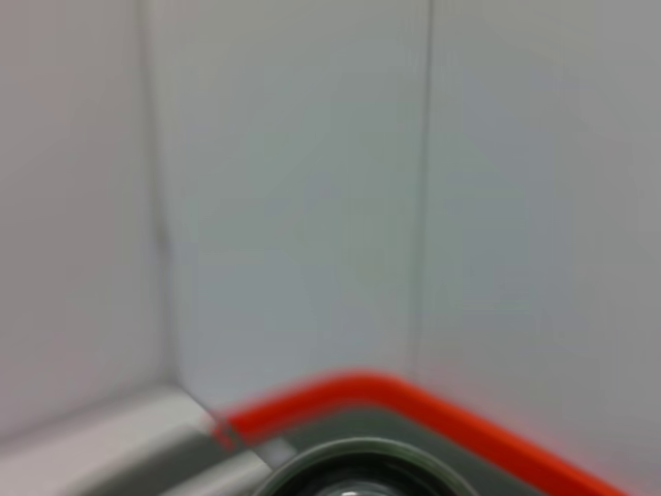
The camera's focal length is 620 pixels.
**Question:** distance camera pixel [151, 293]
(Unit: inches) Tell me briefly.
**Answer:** Around 30.5 in.

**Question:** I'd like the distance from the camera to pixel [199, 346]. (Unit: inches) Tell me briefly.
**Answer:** Around 30.4 in.

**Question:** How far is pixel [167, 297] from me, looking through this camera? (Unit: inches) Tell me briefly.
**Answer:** Looks like 31.1 in.

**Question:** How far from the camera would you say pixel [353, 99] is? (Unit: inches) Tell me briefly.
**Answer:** 19.5 in from the camera.

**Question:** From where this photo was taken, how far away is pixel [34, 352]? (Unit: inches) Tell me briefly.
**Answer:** That's 27.8 in.

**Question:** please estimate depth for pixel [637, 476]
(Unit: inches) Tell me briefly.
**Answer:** I'd estimate 14.8 in.

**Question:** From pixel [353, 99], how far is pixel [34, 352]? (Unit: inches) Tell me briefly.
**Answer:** The distance is about 18.6 in.

